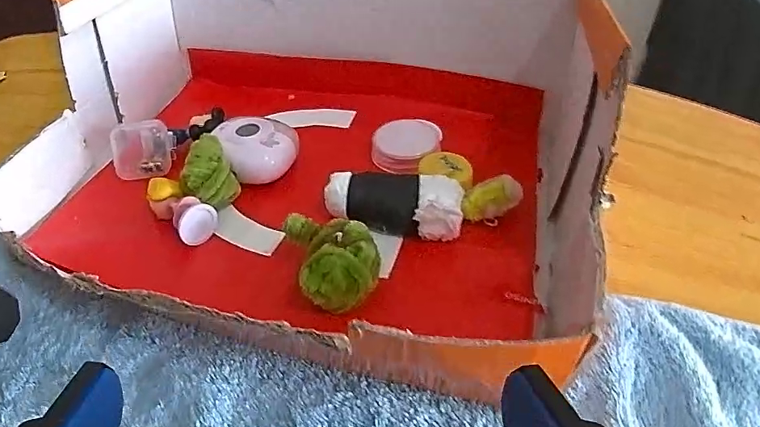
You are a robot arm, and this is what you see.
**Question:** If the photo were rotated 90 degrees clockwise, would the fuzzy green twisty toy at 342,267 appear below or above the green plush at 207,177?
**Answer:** below

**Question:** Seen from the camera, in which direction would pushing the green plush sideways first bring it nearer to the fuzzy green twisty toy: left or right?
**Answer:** right

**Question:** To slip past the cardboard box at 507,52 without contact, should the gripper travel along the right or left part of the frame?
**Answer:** left

